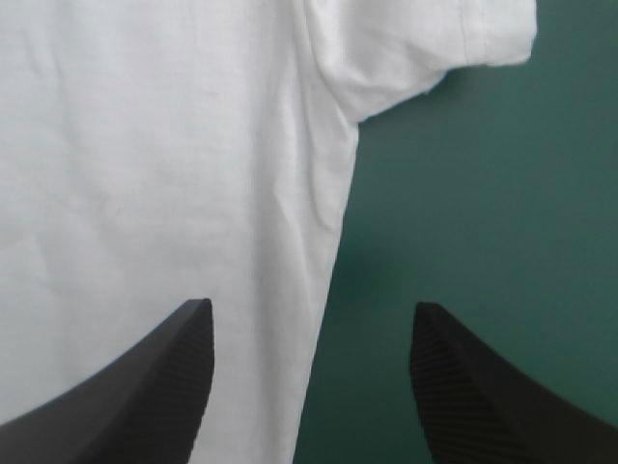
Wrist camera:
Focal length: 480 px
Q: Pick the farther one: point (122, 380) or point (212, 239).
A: point (212, 239)
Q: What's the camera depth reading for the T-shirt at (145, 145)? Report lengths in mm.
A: 184
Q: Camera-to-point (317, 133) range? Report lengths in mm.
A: 187
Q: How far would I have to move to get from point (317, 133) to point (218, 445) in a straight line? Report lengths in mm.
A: 129
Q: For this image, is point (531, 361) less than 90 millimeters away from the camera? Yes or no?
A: No
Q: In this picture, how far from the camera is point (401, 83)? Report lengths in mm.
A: 184
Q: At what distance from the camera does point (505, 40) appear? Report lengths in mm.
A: 173
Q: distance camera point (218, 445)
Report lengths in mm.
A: 190
